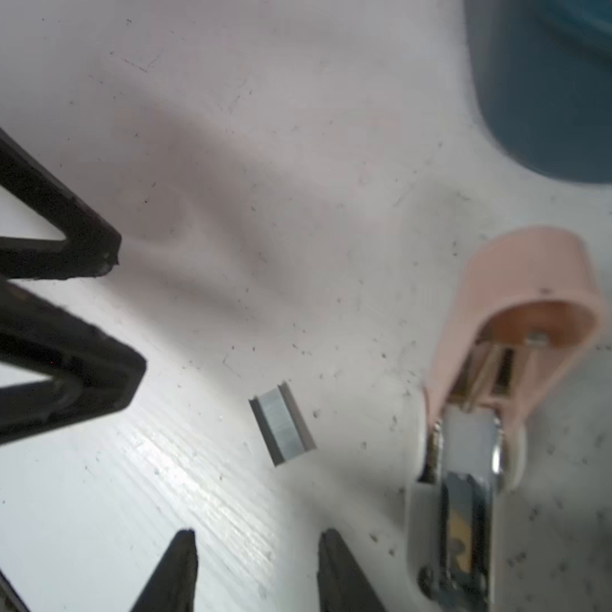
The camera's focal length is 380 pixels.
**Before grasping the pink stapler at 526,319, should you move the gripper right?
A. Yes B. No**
A.

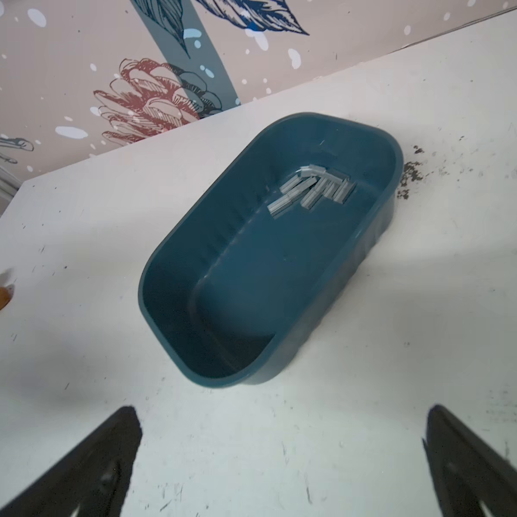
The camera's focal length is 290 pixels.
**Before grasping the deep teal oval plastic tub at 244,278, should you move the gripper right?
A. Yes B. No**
B.

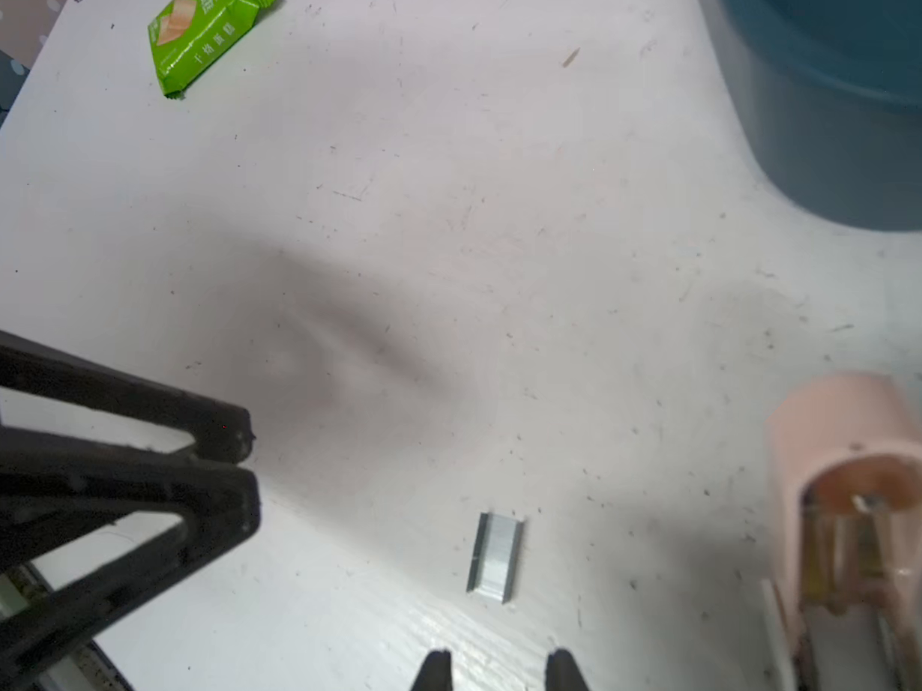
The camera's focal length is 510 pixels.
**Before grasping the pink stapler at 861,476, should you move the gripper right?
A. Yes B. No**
A.

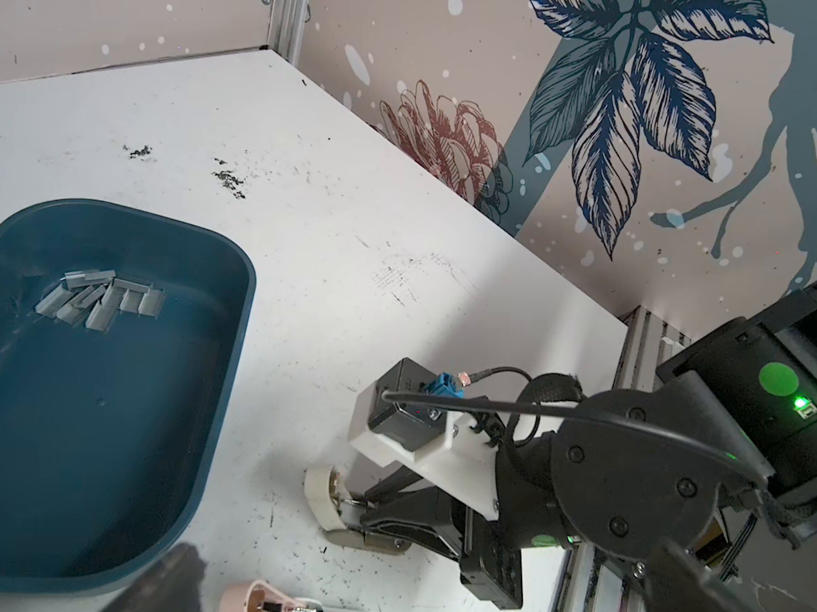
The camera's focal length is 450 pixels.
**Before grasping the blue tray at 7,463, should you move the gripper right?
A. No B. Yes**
A.

